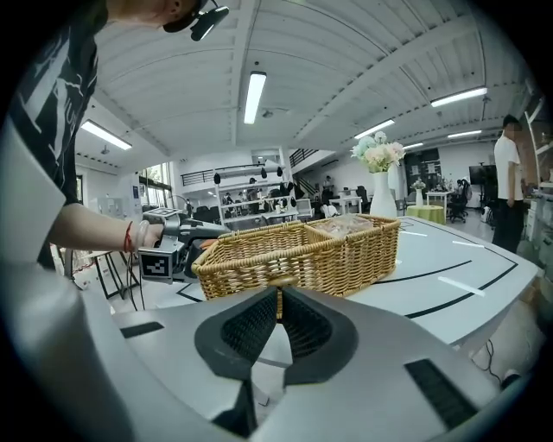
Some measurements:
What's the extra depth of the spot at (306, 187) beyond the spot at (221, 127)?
Approx. 2.94 m
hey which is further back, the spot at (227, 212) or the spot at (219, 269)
The spot at (227, 212)
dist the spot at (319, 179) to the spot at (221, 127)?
Approx. 4.43 m
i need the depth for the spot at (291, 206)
Approx. 3.68 m
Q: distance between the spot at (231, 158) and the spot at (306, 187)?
Approx. 3.38 m
